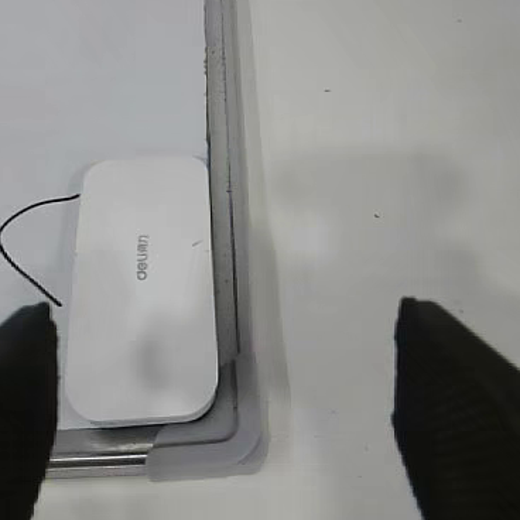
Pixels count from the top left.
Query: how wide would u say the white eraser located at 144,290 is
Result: 6.2 cm.
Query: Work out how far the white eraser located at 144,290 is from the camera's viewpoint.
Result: 29.4 cm.
